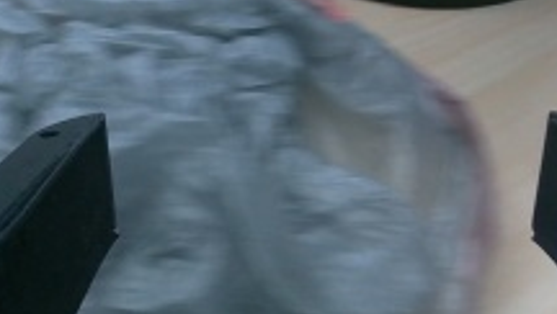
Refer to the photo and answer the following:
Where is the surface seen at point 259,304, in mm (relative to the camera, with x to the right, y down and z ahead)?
(-5, 39, 153)

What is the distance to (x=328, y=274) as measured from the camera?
6.20 inches

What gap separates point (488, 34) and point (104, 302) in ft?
0.660

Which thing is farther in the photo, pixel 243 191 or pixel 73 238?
pixel 243 191

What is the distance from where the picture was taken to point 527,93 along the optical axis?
0.760 ft

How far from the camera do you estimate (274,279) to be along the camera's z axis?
0.509 ft

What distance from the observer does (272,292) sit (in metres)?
0.154

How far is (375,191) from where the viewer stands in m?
0.173

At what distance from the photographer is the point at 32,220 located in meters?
0.071

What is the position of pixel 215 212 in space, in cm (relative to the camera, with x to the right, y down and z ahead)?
(-1.8, 1.6, 16.4)

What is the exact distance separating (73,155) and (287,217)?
0.092 m

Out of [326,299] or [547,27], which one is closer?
[326,299]

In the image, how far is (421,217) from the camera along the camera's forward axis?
0.649 feet

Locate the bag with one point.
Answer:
[119, 191]

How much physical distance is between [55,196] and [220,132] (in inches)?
4.04

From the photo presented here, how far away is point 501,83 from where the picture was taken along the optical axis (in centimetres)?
23.6

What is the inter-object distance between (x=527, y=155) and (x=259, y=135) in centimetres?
10.6

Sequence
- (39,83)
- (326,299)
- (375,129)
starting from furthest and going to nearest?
(375,129)
(39,83)
(326,299)
